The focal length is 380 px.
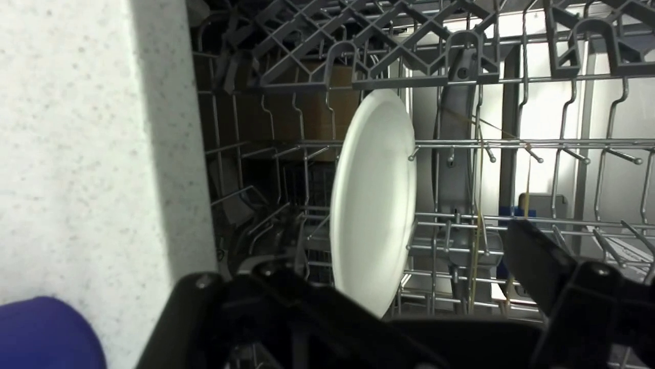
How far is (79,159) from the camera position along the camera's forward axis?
5.28 inches

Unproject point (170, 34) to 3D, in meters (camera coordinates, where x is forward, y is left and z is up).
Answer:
(0.133, 0.056, 0.053)

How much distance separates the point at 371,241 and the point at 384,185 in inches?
1.86

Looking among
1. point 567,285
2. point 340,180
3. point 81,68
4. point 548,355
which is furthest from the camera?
point 340,180

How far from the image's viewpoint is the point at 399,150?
32.1cm

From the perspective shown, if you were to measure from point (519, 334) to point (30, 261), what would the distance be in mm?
180

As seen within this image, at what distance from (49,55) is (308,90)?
5.79 inches

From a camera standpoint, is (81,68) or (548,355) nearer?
(548,355)

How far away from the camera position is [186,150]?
142mm

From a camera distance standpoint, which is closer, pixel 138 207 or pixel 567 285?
pixel 567 285

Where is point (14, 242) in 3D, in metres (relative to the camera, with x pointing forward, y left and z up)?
(0.154, 0.129, -0.023)

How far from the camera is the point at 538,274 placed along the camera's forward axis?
132mm

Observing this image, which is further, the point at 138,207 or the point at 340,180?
the point at 340,180

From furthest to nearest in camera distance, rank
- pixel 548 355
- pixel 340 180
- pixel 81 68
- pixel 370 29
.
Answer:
pixel 370 29, pixel 340 180, pixel 81 68, pixel 548 355

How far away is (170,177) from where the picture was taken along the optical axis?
13.4cm

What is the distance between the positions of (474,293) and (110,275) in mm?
341

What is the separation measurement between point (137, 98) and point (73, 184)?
0.045 meters

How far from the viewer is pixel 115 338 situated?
0.149m

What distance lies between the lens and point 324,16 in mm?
277

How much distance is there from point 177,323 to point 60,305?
9.2 centimetres

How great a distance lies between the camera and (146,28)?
0.122 m

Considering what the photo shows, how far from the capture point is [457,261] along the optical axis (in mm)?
386

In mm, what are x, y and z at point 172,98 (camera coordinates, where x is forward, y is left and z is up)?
(134, 56, 31)
